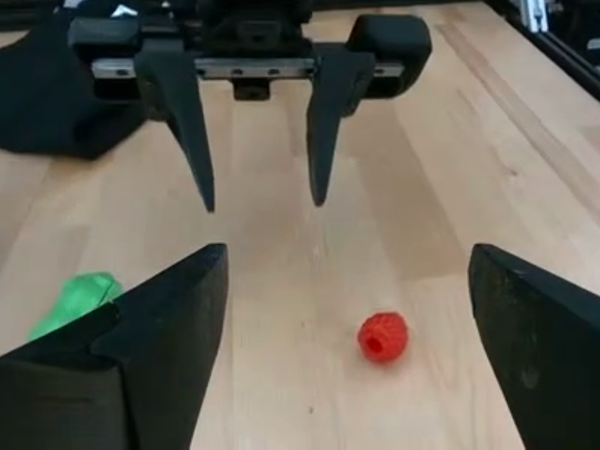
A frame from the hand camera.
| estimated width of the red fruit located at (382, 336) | 0.023 metres |
